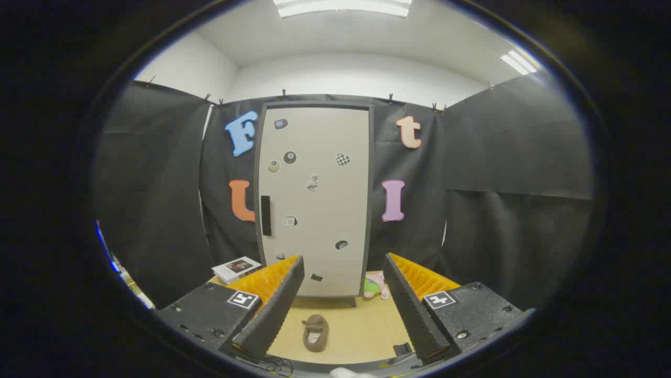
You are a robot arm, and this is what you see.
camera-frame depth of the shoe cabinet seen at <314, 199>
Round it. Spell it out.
fifty-five centimetres
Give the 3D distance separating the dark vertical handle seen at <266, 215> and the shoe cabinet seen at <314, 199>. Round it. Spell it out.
seventeen centimetres
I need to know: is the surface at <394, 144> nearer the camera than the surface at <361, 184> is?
no
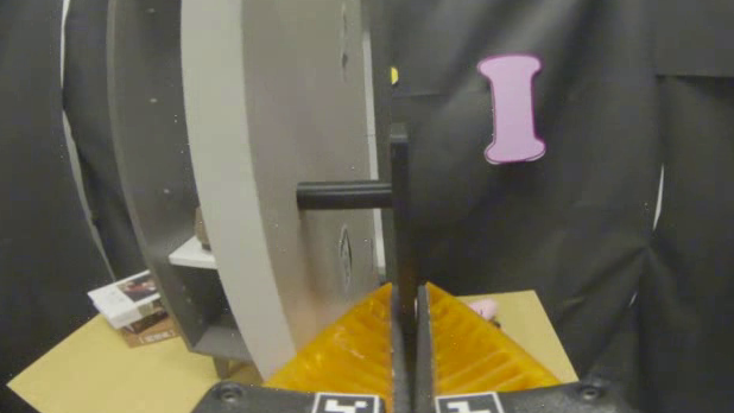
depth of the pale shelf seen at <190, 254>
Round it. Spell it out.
fifty-nine centimetres
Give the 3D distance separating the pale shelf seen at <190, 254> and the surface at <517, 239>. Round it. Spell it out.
eighty-eight centimetres
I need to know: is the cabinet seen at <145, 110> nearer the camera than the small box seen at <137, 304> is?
yes
